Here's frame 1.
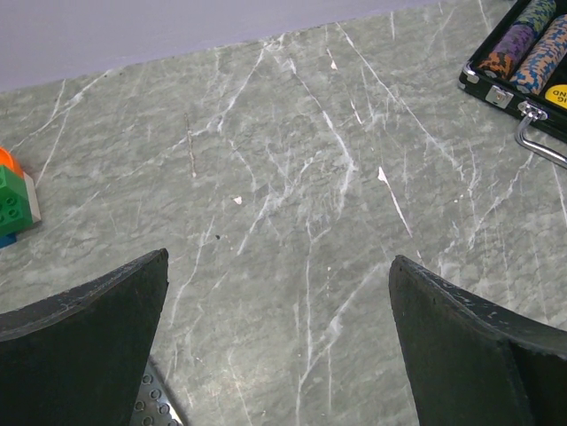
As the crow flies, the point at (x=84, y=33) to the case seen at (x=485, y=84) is 21 inches.
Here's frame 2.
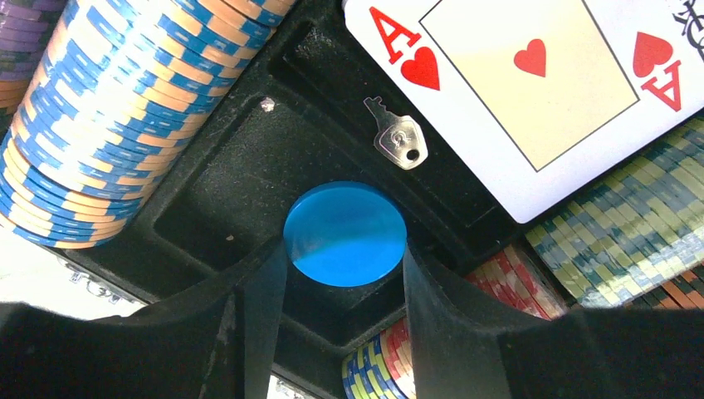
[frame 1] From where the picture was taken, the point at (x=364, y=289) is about 16 inches away.
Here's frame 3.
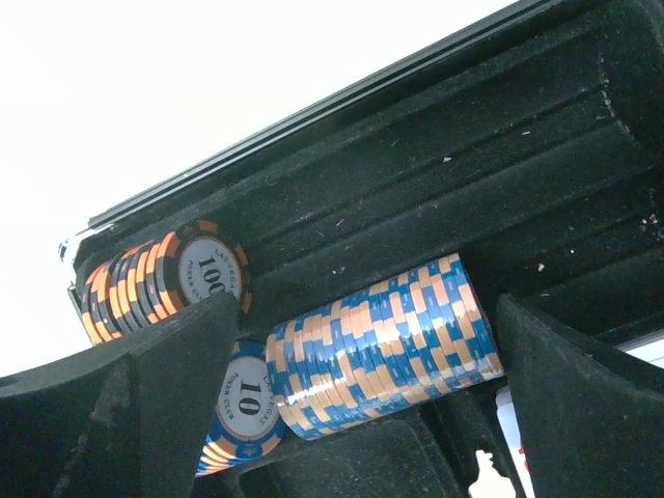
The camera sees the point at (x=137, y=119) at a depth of 8 inches.
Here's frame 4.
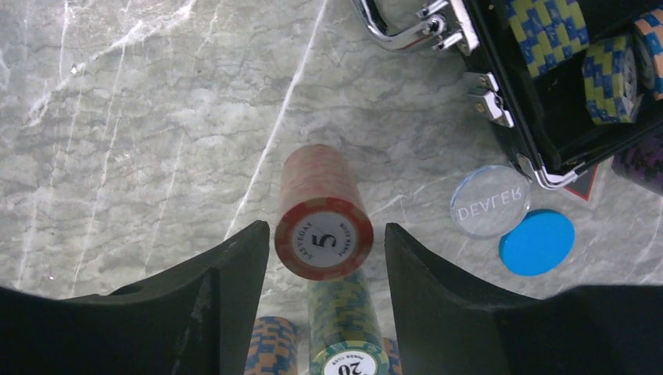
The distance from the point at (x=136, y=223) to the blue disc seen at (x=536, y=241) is 10 inches.
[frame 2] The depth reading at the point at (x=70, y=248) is 4 inches.
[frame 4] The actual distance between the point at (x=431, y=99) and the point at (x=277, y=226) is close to 4 inches.
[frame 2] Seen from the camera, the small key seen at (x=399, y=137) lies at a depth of 5 inches.
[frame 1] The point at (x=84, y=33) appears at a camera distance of 21 inches.
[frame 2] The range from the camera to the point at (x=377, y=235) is 6 inches.
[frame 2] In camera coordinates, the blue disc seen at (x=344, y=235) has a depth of 6 inches.
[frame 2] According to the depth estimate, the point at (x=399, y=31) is 4 inches from the camera.
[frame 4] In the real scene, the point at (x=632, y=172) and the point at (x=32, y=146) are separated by 13 inches, point to point.
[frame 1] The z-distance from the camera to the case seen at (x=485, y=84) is 19 inches.
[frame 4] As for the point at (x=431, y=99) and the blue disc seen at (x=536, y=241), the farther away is the blue disc seen at (x=536, y=241).
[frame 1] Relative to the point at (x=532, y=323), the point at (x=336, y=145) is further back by 16 inches.
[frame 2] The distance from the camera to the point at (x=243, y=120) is 5 inches.
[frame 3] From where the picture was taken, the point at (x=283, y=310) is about 7 inches away.
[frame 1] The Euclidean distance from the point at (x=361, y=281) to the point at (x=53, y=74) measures 21 inches.
